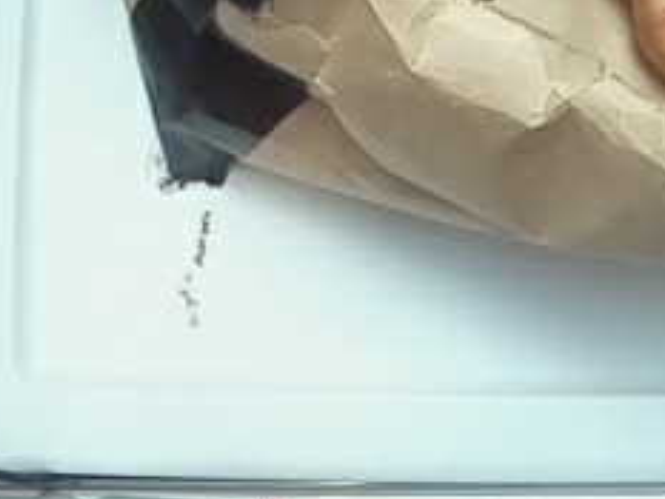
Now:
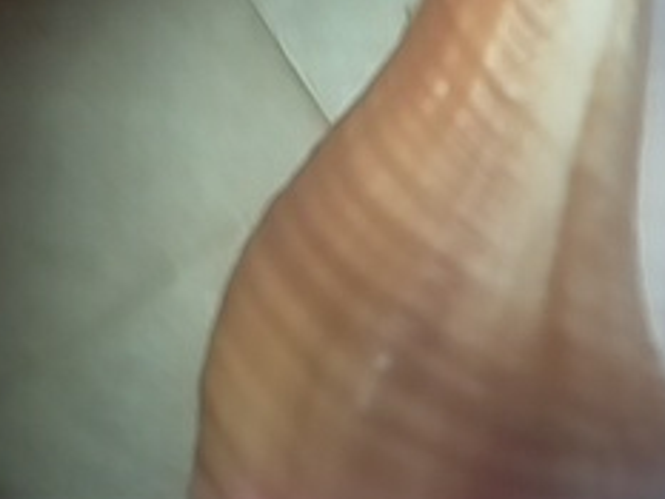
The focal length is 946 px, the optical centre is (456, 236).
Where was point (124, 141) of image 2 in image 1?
out of view
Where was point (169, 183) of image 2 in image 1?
out of view
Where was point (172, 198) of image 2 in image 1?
out of view
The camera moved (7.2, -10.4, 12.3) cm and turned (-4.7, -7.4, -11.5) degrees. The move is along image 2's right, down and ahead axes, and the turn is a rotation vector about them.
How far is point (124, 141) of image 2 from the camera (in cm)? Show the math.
In image 1: out of view, so can't triangulate
Estimated depth ≈ 15.8 cm
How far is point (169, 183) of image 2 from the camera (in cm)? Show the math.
In image 1: out of view, so can't triangulate
Estimated depth ≈ 15.7 cm
